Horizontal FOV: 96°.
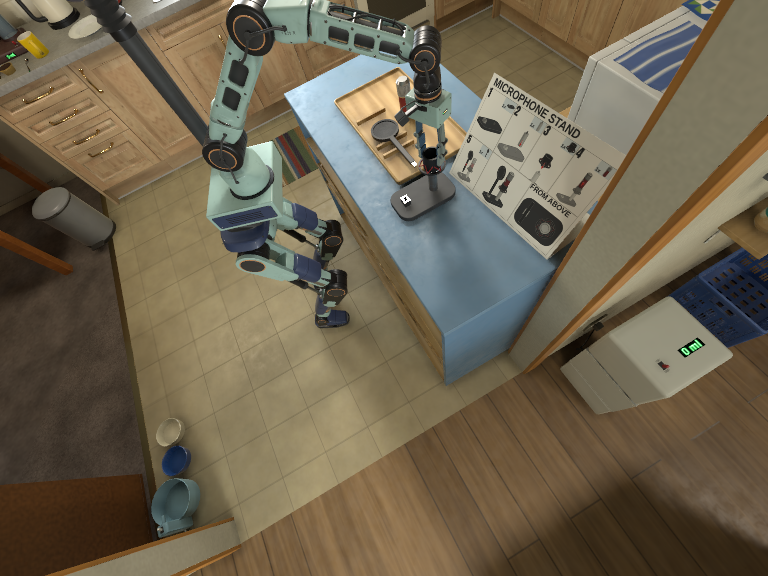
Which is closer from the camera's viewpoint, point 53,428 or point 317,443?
point 317,443

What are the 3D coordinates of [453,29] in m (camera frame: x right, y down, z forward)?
(0.574, -2.134, 2.856)

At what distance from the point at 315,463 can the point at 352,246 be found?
1193 millimetres

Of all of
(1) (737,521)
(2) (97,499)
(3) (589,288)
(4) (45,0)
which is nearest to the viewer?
(3) (589,288)

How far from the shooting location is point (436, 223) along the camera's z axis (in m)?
1.063

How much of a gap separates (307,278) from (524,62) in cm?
241.1

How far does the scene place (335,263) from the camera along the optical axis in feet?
6.846

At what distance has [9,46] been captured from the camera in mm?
1902

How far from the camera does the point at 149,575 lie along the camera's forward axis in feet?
3.572

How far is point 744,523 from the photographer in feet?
4.262

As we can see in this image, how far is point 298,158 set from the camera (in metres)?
2.516

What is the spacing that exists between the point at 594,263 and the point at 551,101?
2089 millimetres

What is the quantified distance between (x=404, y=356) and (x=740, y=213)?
1.325 metres

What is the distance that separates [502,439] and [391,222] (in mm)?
1116

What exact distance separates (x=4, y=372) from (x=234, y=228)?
2204mm

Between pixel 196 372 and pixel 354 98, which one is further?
pixel 196 372

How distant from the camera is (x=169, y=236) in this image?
240.7cm

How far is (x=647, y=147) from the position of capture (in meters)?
0.527

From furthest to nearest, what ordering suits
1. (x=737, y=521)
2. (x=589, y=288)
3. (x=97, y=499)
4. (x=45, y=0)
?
1. (x=45, y=0)
2. (x=97, y=499)
3. (x=737, y=521)
4. (x=589, y=288)

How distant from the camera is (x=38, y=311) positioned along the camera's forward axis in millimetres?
2318

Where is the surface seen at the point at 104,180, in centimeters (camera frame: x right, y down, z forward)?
(-197.6, -76.0, 244.6)

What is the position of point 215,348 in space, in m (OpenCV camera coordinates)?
(-0.964, 0.346, 1.980)
